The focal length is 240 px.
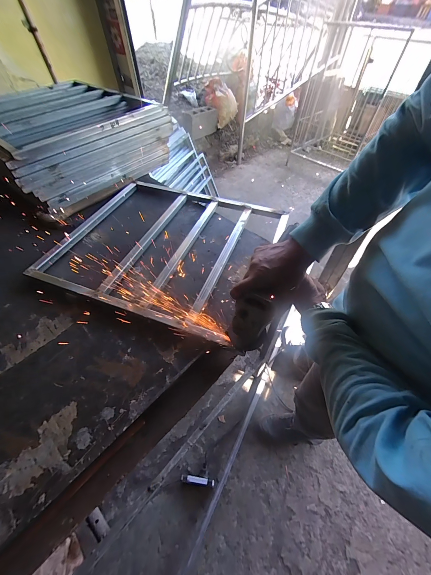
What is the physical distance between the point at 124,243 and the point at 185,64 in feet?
7.750

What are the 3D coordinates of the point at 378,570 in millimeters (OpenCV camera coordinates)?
(548, 954, 811)

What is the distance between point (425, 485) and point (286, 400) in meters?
1.040

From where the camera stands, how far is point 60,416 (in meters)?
0.401

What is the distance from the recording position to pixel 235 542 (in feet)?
2.780

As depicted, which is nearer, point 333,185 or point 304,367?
point 333,185

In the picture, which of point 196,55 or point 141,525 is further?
point 196,55

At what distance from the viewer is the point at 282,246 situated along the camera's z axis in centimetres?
41.1

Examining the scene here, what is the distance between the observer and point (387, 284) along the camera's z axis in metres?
0.286

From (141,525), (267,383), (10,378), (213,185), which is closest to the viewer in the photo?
(10,378)

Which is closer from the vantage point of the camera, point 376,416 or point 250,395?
point 376,416

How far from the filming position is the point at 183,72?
2.213 meters

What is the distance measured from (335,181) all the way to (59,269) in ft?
2.047

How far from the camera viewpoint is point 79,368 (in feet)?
1.492

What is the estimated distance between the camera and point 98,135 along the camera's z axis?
708 millimetres

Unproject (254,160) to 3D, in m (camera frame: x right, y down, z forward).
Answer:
(0.424, -1.376, 2.605)

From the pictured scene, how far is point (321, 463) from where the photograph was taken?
994 millimetres

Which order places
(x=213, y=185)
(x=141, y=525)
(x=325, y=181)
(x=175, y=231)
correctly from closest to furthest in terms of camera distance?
(x=175, y=231), (x=141, y=525), (x=213, y=185), (x=325, y=181)

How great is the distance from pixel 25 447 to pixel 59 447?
52 mm

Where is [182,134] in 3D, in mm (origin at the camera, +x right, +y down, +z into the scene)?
(-245, -1142, 1799)

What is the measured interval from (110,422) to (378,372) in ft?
1.333

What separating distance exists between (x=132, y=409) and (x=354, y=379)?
1.135 ft

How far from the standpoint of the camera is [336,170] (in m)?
2.363
